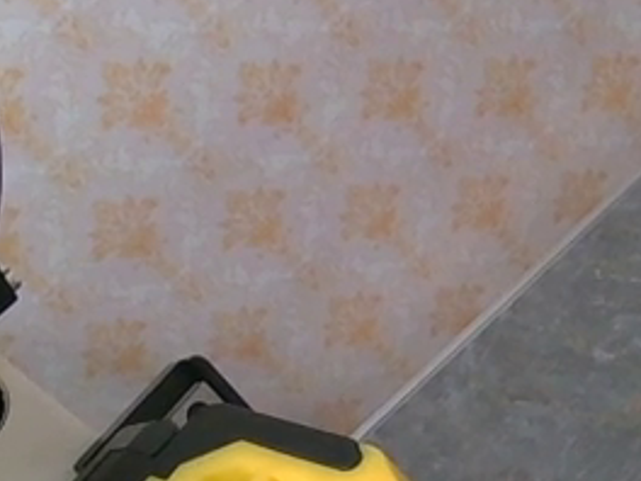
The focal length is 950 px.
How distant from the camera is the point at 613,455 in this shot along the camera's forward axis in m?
0.545

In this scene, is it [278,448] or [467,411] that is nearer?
[278,448]

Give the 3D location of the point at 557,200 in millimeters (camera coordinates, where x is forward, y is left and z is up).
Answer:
(799, -201, 33)

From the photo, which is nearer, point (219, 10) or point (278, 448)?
point (278, 448)

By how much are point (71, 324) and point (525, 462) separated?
34.7cm

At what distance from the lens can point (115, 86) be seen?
0.671 m

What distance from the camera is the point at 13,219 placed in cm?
67.8

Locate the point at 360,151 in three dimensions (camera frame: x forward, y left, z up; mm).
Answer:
(737, -32, 66)

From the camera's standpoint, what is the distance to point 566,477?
558 millimetres

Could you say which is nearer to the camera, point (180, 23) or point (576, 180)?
point (180, 23)

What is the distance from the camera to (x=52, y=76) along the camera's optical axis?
65.7cm

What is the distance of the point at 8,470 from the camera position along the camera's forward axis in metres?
0.178

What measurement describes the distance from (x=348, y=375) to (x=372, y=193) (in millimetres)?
158

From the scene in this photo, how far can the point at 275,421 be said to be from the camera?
0.529 ft

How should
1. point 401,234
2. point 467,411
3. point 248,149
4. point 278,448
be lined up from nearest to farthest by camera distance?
point 278,448
point 467,411
point 248,149
point 401,234

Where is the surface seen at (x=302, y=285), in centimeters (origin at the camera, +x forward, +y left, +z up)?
(75.8, 1.4, -3.7)

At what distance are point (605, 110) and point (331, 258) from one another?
10.19 inches

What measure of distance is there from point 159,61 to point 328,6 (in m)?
0.126

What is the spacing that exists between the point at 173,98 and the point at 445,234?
0.244 metres

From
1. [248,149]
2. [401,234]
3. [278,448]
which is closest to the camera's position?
[278,448]

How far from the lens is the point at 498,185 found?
0.779m

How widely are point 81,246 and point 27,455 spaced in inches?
20.85

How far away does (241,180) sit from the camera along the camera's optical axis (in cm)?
71.7
